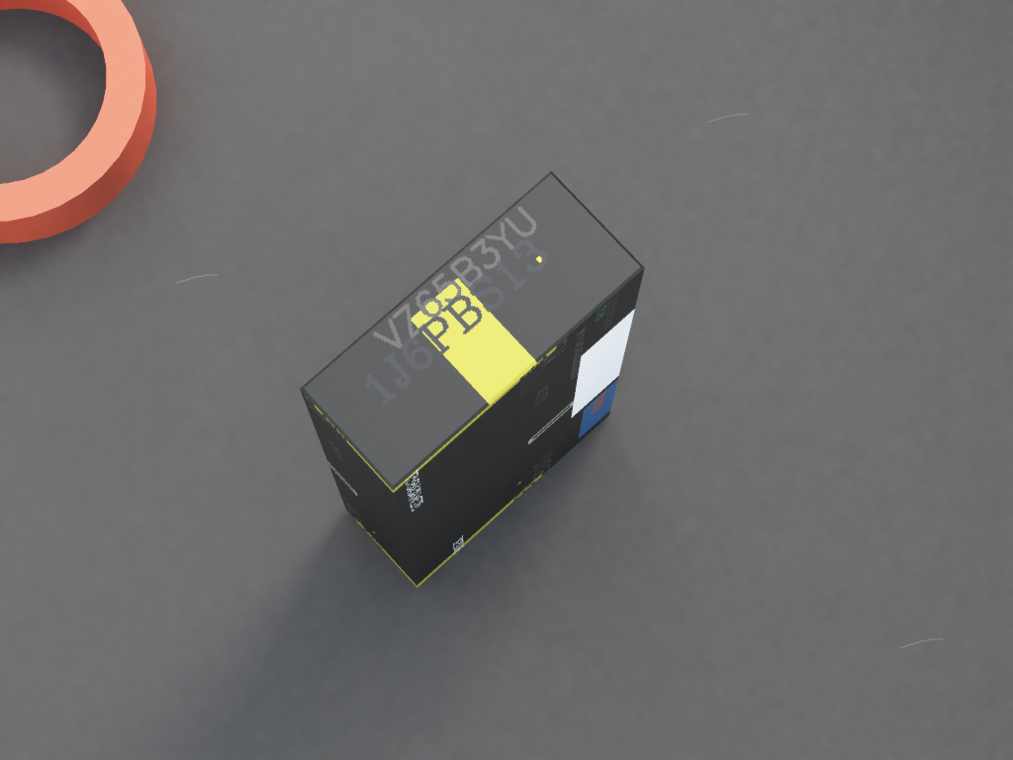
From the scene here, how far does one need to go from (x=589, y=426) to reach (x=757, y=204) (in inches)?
4.15

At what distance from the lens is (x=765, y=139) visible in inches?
29.32

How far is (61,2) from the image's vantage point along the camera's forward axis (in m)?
0.737

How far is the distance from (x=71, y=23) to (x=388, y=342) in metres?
0.273

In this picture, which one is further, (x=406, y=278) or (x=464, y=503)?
(x=406, y=278)

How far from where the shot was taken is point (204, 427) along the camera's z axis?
2.355ft

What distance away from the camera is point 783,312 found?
0.729 meters

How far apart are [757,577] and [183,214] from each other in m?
0.238

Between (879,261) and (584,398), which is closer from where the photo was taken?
(584,398)

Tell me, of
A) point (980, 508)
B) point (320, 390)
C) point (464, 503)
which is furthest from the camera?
point (980, 508)

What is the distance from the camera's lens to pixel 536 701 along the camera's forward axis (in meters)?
0.696

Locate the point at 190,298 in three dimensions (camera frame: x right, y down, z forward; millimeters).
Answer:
(-111, -29, 729)

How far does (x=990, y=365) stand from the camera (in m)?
0.725

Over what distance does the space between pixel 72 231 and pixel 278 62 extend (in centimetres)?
9.6

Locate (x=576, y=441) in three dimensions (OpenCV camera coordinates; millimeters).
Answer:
(24, 21, 710)

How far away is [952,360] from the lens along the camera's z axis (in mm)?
725

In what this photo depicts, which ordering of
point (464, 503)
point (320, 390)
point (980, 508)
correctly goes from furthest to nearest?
1. point (980, 508)
2. point (464, 503)
3. point (320, 390)

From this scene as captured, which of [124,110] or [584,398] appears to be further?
[124,110]

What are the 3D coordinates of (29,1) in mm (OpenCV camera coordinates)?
(-172, -136, 748)

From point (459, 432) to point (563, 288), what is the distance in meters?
0.047

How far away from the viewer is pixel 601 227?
552 mm

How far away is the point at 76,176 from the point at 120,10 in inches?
2.48

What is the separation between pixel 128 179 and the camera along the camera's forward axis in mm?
737
